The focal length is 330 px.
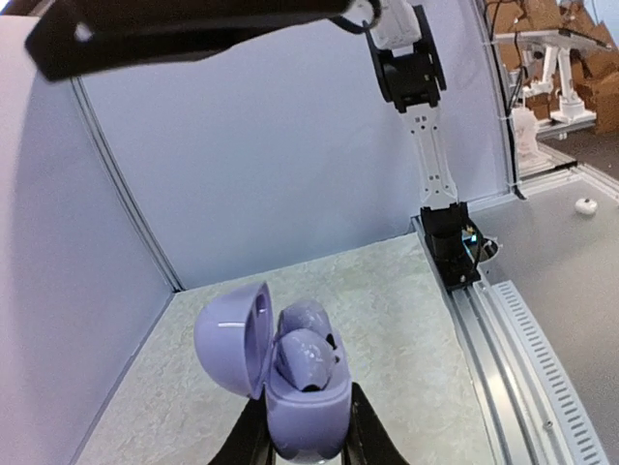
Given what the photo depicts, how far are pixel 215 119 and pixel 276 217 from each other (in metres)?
0.293

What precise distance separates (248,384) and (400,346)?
0.471 meters

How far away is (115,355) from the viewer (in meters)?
0.676

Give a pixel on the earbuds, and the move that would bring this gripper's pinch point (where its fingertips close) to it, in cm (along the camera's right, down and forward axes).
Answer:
(308, 355), offset (0.0, -2.5, -2.4)

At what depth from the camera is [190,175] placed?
0.824m

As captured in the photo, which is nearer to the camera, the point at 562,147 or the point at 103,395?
the point at 103,395

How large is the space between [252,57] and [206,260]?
574mm

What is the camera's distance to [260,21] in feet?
0.232

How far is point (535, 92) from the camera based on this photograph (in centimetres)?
91.3

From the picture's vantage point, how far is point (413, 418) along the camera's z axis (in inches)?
14.29

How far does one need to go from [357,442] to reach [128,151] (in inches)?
36.98

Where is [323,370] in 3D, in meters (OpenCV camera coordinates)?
(0.004, 0.031, 0.068)

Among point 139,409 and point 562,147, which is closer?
point 139,409

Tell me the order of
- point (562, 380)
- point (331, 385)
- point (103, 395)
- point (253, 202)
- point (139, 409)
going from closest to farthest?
point (331, 385) < point (562, 380) < point (139, 409) < point (103, 395) < point (253, 202)

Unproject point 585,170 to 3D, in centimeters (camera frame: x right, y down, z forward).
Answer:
(78.5, -16.3, 68.7)

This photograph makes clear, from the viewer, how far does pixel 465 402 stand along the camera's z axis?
0.350m

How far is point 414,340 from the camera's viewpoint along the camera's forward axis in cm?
48.1

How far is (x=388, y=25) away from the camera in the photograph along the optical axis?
32.0 centimetres
